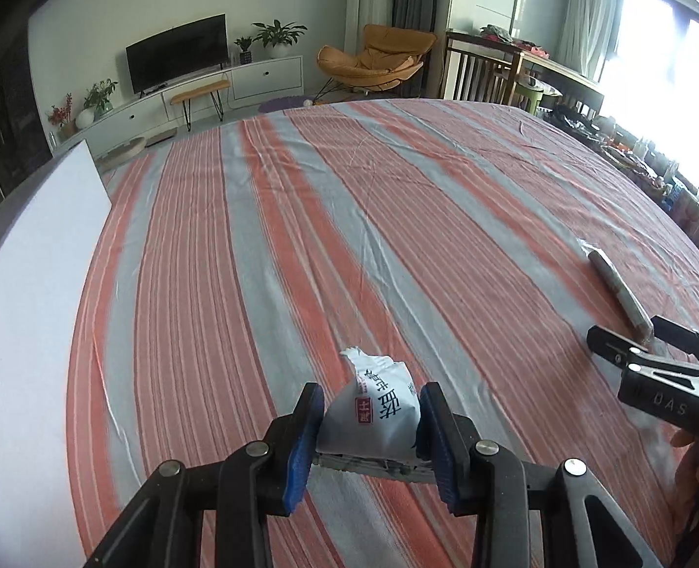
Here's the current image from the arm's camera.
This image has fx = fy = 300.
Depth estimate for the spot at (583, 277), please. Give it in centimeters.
20.0 cm.
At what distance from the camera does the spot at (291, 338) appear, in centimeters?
16.5 cm.
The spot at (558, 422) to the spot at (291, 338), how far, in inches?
6.3 in.
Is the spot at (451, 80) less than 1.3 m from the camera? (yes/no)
No.
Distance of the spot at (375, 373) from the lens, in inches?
3.9 in.
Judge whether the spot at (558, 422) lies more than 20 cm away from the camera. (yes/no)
No.
